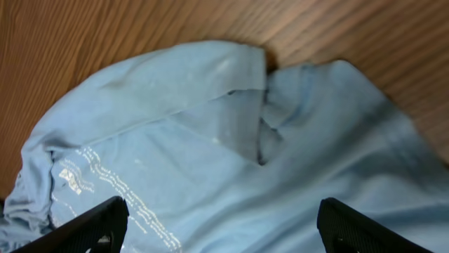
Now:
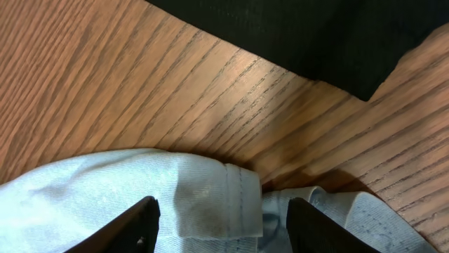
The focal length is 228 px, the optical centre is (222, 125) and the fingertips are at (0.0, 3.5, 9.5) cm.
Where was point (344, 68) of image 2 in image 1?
out of view
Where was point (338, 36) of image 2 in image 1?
out of view
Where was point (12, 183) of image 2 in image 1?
[81, 84]
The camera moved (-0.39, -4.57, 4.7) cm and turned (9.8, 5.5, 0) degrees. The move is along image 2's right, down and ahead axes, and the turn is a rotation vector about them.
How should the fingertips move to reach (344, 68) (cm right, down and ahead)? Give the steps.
In image 1: out of view, so can't triangulate
Depth: about 9.7 cm
Right of the camera = (x - centre x) * depth / focal length = (344 - 222) * 9.7 / 228 = 5.2 cm
Down from the camera = (y - centre y) * depth / focal length = (68 - 125) * 9.7 / 228 = -2.4 cm
Offset = (right, down, depth) - fingertips = (5.2, -2.4, 9.7) - (0.0, 3.5, 9.5) = (5.2, -5.9, 0.2) cm
Between the fingers? no
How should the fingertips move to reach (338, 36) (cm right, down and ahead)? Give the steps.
In image 1: out of view, so can't triangulate
Depth: about 9.6 cm
Right of the camera = (x - centre x) * depth / focal length = (338 - 222) * 9.6 / 228 = 4.9 cm
Down from the camera = (y - centre y) * depth / focal length = (36 - 125) * 9.6 / 228 = -3.7 cm
Offset = (right, down, depth) - fingertips = (4.9, -3.7, 9.6) - (0.0, 3.5, 9.5) = (4.9, -7.2, 0.1) cm
Between the fingers? no
